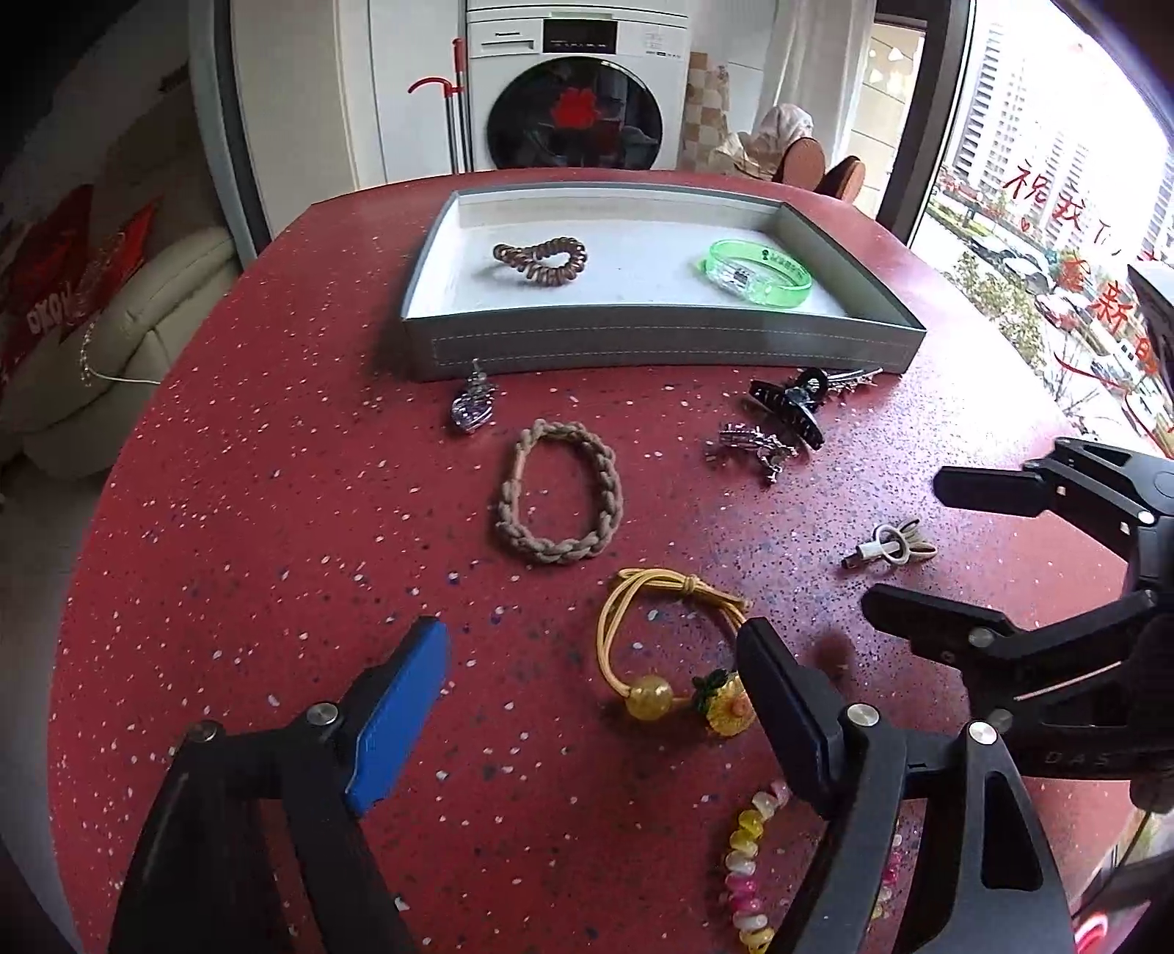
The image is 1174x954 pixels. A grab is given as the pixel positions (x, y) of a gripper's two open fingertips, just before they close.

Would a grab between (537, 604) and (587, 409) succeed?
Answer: Yes

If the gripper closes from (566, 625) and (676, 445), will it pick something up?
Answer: No

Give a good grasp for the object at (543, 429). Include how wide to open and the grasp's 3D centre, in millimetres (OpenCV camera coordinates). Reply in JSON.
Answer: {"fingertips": [[461, 544], [638, 448]], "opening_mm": 79, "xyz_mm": [-13, -3, 168]}

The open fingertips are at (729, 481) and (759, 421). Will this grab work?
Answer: Yes

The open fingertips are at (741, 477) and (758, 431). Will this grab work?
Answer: Yes

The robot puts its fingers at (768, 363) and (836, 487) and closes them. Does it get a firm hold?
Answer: No

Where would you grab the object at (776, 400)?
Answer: [[733, 417], [832, 393]]

